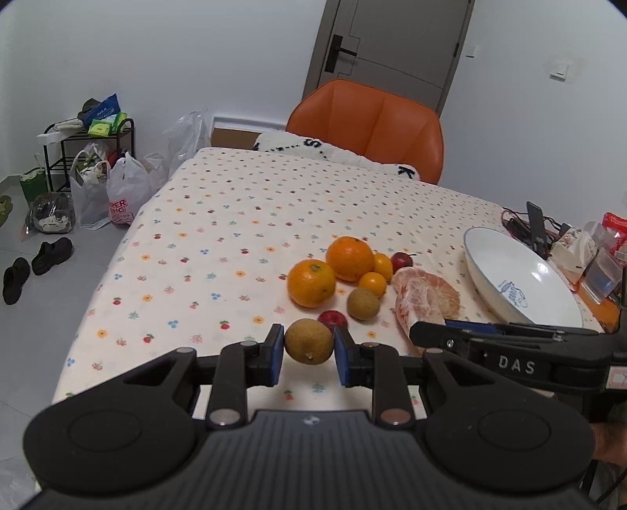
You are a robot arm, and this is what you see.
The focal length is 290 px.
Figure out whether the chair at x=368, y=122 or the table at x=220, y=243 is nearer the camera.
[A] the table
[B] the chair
A

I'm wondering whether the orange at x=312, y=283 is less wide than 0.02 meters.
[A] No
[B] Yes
A

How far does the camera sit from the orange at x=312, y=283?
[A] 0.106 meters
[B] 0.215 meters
B

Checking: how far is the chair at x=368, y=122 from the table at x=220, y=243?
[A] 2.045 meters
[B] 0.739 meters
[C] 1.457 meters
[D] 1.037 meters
B

